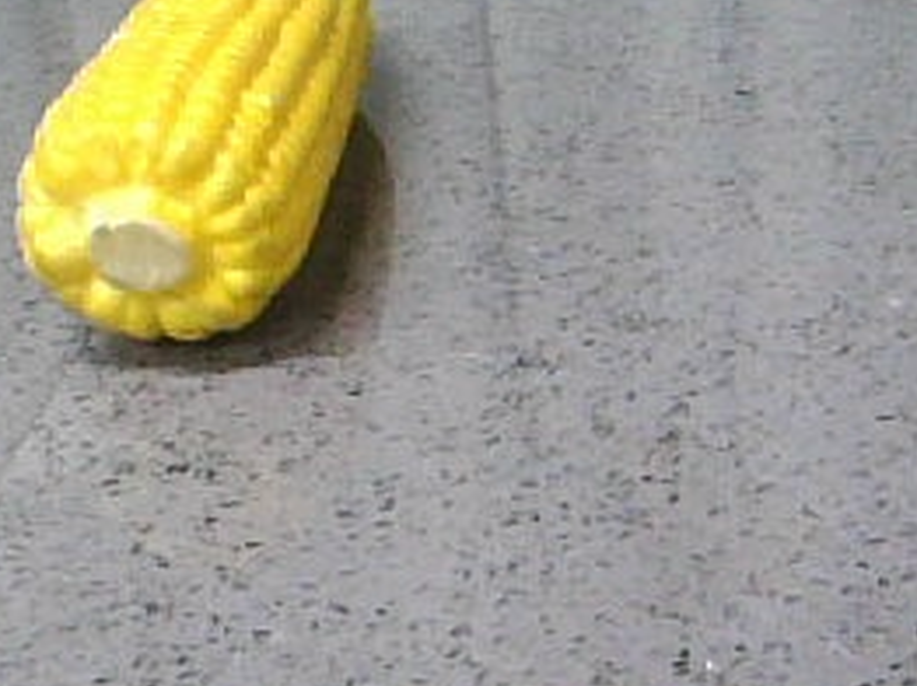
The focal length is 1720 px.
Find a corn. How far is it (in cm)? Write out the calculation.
Position in the image: (183, 162)
Opposite edges: (73, 79), (330, 171)
Apparent span = sqrt((330 - 73)^2 + (171 - 79)^2) = 273 px
Real span ≈ 4.9 cm
Depth = focal length * real span / apparent span = 1720 * 4.9 / 273 = 30.9 cm
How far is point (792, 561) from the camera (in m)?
0.25
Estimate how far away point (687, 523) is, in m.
0.26
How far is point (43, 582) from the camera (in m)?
0.26
